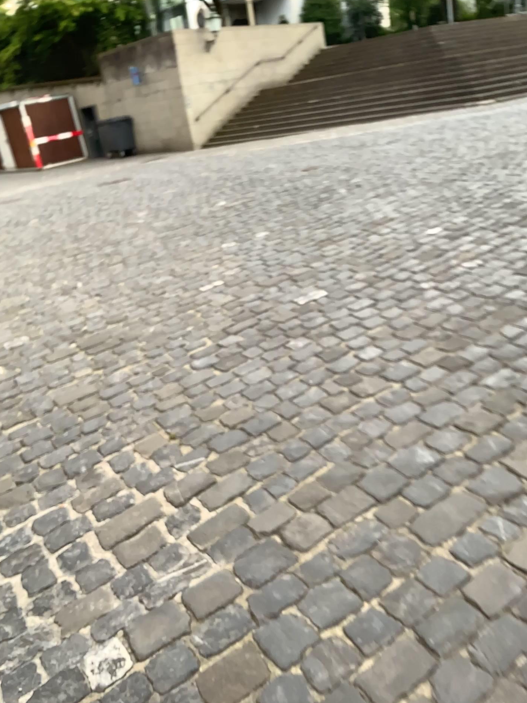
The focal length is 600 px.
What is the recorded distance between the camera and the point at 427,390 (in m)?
2.60

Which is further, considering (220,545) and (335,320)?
(335,320)

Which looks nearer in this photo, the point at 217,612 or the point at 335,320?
the point at 217,612

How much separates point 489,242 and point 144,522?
3.13 m

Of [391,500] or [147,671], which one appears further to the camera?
[391,500]

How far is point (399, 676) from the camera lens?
147cm

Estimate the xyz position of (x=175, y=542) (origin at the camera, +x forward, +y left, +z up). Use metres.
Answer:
(2.05, 0.30, -0.65)

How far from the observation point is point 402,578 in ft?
5.67

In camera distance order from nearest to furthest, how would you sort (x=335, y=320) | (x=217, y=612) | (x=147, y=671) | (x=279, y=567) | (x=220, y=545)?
(x=147, y=671)
(x=217, y=612)
(x=279, y=567)
(x=220, y=545)
(x=335, y=320)

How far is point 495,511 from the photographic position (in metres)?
1.89

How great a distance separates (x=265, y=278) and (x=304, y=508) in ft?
8.52

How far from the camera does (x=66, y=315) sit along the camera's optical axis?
14.8 ft

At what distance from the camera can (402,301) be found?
3558mm

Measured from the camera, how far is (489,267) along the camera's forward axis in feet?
12.3

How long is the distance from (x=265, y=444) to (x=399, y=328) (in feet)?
3.75

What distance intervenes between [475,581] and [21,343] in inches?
131

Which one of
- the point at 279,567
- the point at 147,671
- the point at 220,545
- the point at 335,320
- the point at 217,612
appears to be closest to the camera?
the point at 147,671

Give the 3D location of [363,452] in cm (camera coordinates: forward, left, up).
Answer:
(230, -38, -39)

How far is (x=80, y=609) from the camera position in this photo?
1872 millimetres

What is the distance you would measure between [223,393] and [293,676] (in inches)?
61.4

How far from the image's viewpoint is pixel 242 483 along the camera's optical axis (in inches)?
89.3

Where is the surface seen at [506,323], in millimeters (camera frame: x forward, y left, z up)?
(3015, -1214, 140)

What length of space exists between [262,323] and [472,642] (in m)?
2.36
